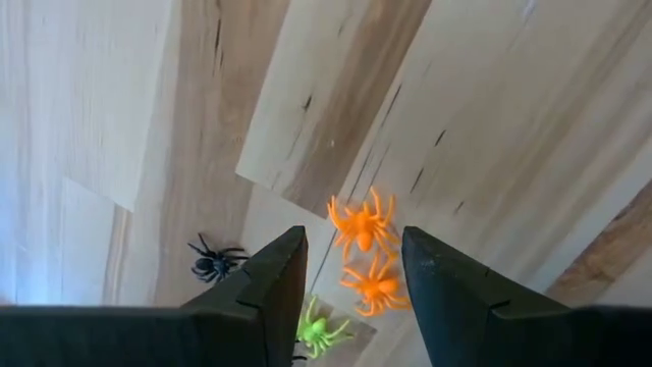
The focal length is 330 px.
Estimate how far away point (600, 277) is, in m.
0.117
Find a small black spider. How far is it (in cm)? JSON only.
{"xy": [216, 263], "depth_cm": 15.9}
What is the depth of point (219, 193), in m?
0.146
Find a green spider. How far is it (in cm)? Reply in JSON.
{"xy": [318, 339], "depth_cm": 16.0}
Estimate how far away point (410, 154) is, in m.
0.119
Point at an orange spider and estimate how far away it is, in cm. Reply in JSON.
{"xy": [363, 227], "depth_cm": 13.4}
